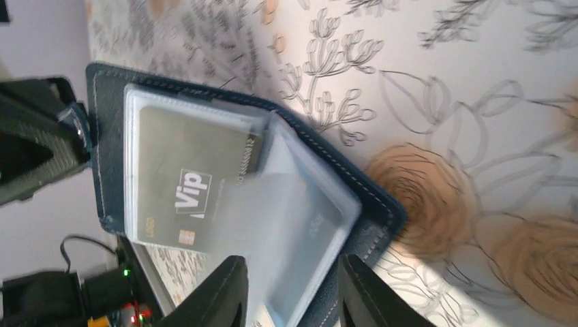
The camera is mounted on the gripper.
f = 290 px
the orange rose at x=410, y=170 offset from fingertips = Right: 3.7 cm; up: 2.9 cm; forward: 1.5 cm.
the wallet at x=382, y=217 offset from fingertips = Right: 3.0 cm; up: 1.0 cm; forward: 1.5 cm.
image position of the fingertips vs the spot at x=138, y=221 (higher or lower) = Lower.
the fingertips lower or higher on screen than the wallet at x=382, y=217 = Lower.
